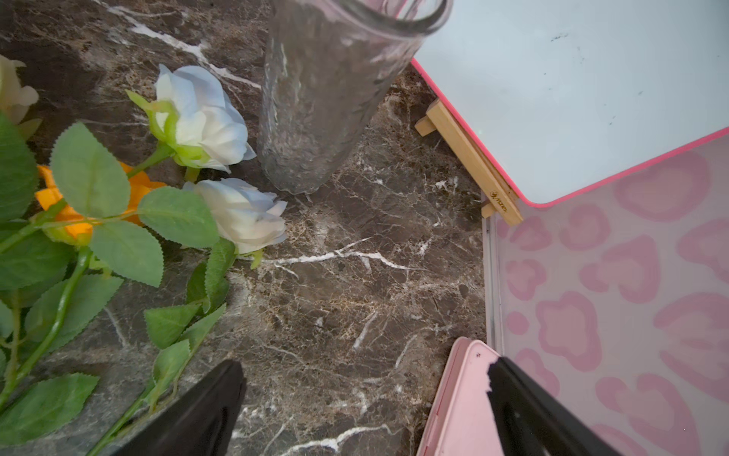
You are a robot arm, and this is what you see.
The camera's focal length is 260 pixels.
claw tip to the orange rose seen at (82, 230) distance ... 0.208 m
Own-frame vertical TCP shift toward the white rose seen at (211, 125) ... up
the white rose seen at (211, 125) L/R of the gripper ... left
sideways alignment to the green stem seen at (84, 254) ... 0.198 m to the left
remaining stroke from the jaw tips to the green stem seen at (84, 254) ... 0.090 m
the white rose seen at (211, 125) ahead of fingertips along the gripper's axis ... 0.135 m
